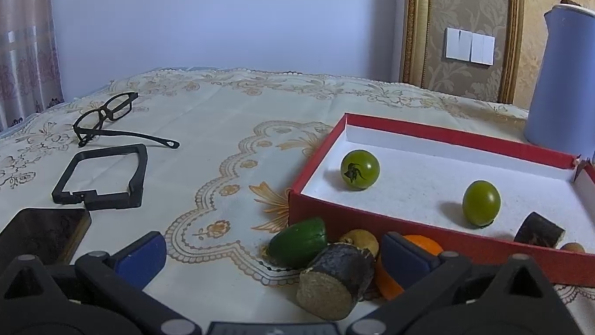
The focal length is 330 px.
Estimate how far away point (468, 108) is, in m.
0.536
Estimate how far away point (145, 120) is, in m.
0.446
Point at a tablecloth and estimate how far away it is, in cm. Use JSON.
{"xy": [213, 123], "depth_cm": 43.5}
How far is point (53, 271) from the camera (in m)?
0.077
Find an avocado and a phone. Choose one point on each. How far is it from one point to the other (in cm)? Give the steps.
Avocado: at (298, 241), depth ≈ 19.1 cm
Phone: at (21, 241), depth ≈ 18.6 cm
Gap across the image ≈ 20.6 cm
Depth gap = 19.1 − 18.6 = 0.5 cm
Distance = √(gap across the image² + depth gap²) = √(20.6² + 0.5²) = 20.6 cm
